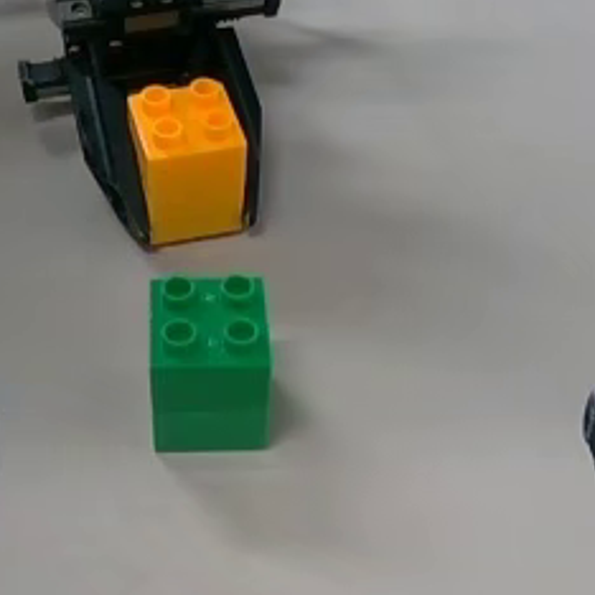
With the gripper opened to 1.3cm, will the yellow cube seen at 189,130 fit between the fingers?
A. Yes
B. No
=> B
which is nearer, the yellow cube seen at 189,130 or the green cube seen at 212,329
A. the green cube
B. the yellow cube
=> A
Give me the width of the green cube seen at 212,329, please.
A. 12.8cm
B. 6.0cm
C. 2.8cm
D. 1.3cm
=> C
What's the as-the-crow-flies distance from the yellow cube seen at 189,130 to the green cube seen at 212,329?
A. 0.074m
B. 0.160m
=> A
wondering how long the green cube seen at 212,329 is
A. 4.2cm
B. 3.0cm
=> A
